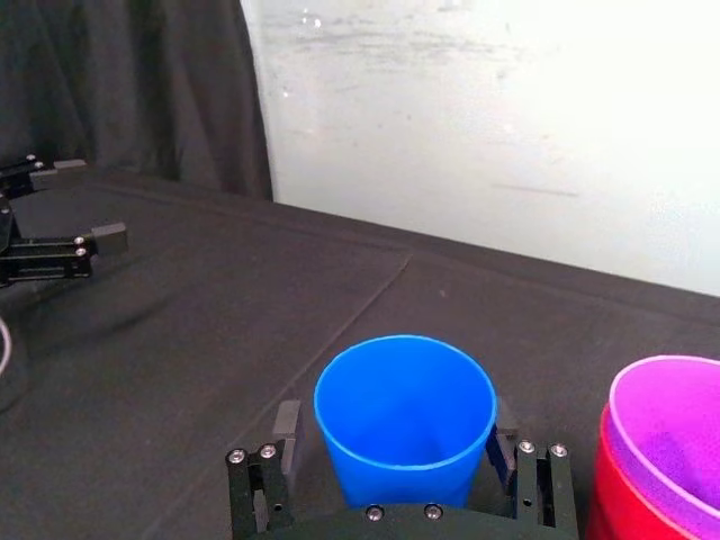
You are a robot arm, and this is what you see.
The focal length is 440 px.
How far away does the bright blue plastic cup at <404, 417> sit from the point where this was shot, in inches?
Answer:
7.8 in
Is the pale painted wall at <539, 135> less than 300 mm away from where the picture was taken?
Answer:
no
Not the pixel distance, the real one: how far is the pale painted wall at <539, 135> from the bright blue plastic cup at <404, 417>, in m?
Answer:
0.549 m
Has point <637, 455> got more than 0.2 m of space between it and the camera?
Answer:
no
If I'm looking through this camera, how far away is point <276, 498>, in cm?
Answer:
13.9 cm
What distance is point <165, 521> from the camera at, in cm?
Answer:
20.4 cm
